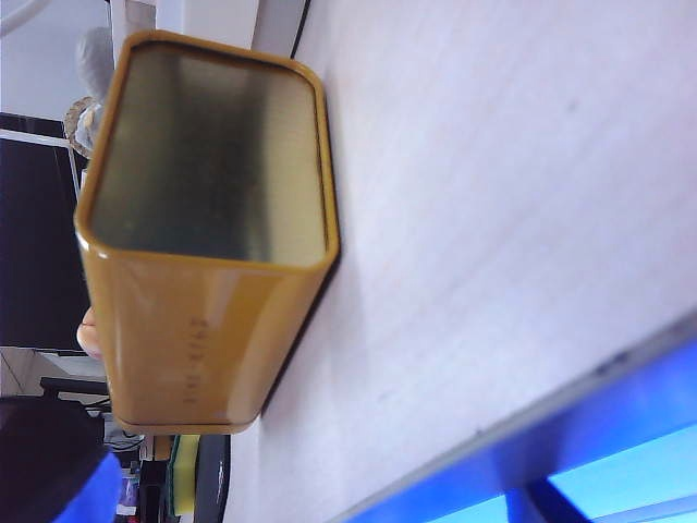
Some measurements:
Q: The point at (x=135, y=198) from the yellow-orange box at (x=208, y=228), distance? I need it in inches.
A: Estimated: 0.7 inches.
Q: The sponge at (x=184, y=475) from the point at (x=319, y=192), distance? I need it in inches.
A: Estimated: 24.3 inches.
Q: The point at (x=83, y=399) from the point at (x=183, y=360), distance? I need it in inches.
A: Estimated: 61.2 inches.
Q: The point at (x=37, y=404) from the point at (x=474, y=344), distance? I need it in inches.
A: Estimated: 58.5 inches.
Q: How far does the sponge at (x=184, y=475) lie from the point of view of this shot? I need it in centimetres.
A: Looks like 63.7 centimetres.
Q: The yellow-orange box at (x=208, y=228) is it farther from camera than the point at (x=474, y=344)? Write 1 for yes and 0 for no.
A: 1
